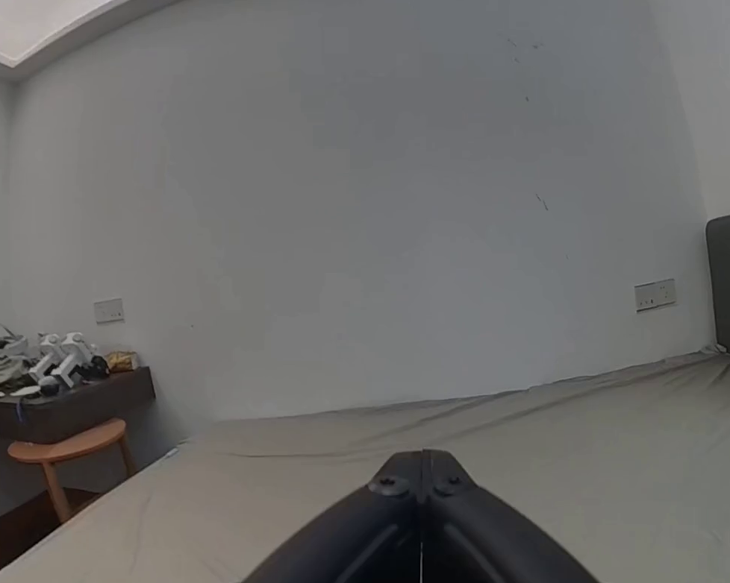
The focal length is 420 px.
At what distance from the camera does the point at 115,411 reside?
1.397 meters

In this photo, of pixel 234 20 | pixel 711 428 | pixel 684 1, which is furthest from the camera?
pixel 234 20

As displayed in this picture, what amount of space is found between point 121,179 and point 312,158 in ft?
2.915

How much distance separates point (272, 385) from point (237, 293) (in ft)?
1.193

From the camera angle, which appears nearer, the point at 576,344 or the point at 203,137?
the point at 576,344

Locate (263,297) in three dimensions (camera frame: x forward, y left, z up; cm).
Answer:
(153.8, 37.3, -2.2)

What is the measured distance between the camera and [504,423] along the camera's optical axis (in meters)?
1.131

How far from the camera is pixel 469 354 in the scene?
142.8 cm

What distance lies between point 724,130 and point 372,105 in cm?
128.8

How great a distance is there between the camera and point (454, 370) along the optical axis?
1.440 metres

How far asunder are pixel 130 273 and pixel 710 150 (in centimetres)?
234.8

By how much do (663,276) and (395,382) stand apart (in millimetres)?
1066

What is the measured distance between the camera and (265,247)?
152.6 cm

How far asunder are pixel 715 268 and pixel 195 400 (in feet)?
6.806

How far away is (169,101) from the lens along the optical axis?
157.3 centimetres

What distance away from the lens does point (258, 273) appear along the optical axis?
153.6cm

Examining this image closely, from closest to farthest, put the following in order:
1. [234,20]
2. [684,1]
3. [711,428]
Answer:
[711,428] → [684,1] → [234,20]

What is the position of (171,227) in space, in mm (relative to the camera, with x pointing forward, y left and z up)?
(1591, 782, 245)

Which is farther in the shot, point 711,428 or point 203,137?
point 203,137

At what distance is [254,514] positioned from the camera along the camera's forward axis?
0.861 m

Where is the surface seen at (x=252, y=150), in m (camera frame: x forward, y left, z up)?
(1.517, 0.434, 0.526)

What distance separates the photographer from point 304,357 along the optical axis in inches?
60.05

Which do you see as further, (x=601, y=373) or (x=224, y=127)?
(x=224, y=127)
